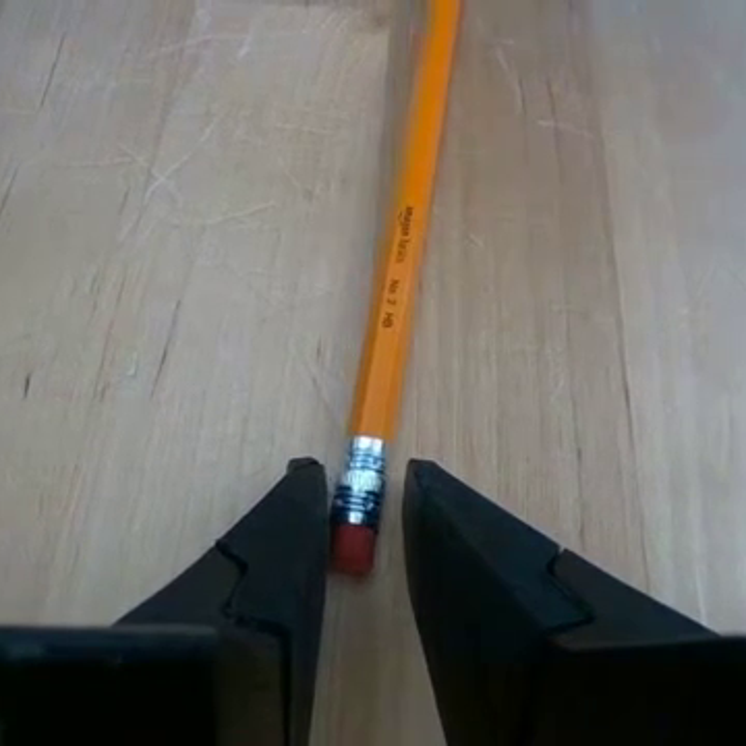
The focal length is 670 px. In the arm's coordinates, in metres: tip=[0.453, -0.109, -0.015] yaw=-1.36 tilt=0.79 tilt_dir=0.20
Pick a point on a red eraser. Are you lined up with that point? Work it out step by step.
Red eraser: pixel (353, 537)
Where the gripper would land if lowered vertically: (350, 496)
Offset right in the picture ≈ -0.001 m
Offset up in the picture ≈ -0.010 m
Picture right, in the arm's axes = (cos(yaw), sin(yaw)) = (cos(-1.36), sin(-1.36)) = (0.209, -0.978)
Picture up, in the arm's axes = (-sin(yaw), cos(yaw)) = (0.978, 0.209)
Move = offset right × picture right + offset up × picture up = -0.001 × (0.209, -0.978) + (-0.010) × (0.978, 0.209) = (-0.010, -0.001) m
Goal = tip + move = (0.453, -0.109) + (-0.010, -0.001) = (0.443, -0.110) m
Distance to move = √((-0.010)² + (-0.001)²) = 0.010 m
Lined up (within 0.02 m)? 0.010 < 0.02, so yes
